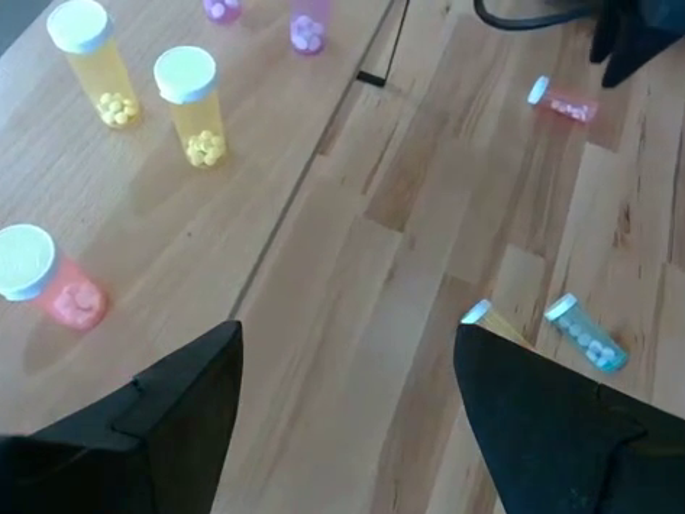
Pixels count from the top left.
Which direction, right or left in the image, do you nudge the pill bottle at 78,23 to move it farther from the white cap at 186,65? Left.
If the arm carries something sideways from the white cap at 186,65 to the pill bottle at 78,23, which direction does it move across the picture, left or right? Left.
